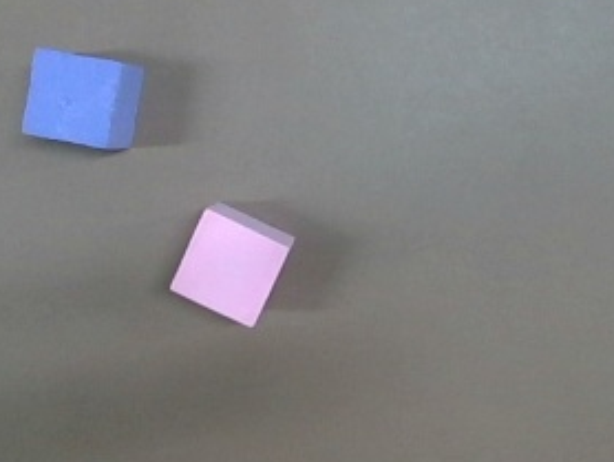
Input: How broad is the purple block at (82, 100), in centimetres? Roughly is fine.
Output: 7 cm
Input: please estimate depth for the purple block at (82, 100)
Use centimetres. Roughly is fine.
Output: 56 cm
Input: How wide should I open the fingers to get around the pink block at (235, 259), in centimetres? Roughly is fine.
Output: 6 cm
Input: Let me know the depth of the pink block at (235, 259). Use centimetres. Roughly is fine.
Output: 57 cm
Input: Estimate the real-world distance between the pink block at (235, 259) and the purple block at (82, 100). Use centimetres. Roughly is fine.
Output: 14 cm
